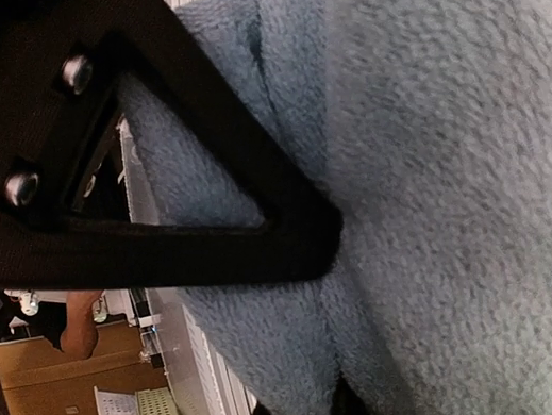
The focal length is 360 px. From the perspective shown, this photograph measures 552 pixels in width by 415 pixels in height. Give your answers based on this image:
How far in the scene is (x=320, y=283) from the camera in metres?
0.08

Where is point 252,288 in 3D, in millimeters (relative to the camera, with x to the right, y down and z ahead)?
(-5, 17, 74)

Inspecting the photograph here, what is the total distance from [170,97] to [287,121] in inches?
0.99

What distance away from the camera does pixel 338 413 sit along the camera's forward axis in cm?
7.0

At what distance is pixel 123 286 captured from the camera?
5.8 cm

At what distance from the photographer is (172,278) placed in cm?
6.2

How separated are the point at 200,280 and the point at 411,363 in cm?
4.3

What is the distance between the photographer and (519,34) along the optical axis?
0.124ft

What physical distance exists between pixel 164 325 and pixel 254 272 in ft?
1.47

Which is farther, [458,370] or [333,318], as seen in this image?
[333,318]

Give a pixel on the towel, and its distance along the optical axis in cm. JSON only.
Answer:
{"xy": [470, 206], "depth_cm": 4.8}

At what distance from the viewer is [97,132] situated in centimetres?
8.0

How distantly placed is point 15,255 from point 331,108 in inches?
2.38

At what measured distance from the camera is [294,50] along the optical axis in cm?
6.7

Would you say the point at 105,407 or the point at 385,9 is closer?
the point at 385,9

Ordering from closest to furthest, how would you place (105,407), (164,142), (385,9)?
(385,9) → (164,142) → (105,407)

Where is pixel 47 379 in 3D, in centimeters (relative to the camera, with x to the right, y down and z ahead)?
(-146.5, 109.0, 180.3)

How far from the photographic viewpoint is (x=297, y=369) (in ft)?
0.23
